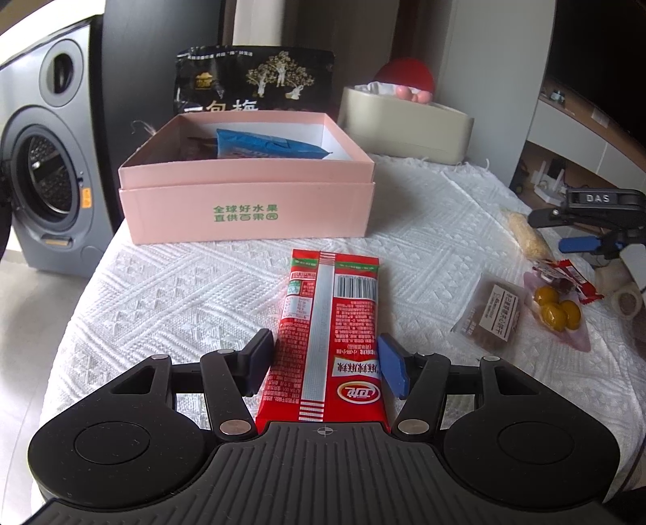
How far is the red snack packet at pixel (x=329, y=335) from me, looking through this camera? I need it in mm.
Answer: around 160 mm
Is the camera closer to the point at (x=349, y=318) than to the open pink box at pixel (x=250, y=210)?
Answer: yes
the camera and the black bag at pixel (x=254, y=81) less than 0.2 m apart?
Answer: no
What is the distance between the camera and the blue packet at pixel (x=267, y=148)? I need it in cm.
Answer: around 21.8 cm
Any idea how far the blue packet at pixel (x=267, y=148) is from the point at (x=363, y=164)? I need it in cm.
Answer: around 7.5 cm
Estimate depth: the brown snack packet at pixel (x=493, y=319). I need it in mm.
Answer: around 197 mm
